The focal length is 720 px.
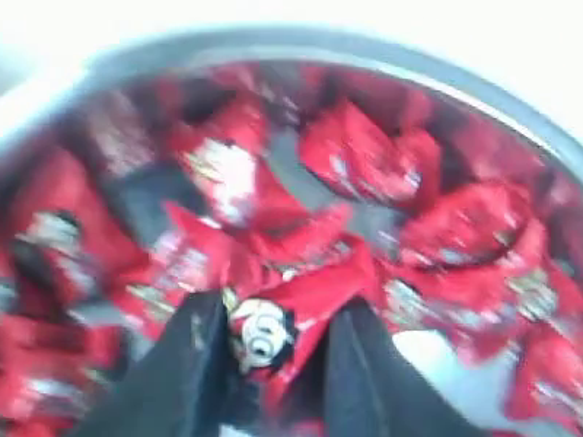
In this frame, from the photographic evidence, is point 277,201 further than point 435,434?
Yes

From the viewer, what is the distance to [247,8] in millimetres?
212

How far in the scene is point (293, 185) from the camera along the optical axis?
212 millimetres

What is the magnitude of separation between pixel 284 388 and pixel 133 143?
11.9 centimetres

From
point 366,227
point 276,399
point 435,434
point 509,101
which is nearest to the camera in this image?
point 435,434

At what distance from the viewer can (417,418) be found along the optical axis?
67 mm

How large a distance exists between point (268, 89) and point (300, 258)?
4.8 cm

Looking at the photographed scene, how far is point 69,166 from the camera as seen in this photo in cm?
18.8

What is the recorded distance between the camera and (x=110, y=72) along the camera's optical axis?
0.546 feet

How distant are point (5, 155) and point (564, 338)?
6.41 inches

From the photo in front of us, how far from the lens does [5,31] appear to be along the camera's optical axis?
204 millimetres

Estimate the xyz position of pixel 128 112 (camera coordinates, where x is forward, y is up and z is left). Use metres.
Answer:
(0.184, 0.027, 0.042)

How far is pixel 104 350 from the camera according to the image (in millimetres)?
201

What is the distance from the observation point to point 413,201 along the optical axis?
0.203 m

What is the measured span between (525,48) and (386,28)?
0.147 feet

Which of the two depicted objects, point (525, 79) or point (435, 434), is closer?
point (435, 434)

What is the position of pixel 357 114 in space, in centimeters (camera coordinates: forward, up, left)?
(19.1, 2.8, -1.8)

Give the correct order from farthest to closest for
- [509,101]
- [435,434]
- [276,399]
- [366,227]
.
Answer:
1. [366,227]
2. [509,101]
3. [276,399]
4. [435,434]

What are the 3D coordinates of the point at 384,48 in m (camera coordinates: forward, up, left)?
(0.175, 0.042, -0.023)

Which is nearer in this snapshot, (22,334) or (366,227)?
(22,334)

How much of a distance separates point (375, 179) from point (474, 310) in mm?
44

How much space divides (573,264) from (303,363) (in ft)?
0.454

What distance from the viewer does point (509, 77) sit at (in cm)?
22.4
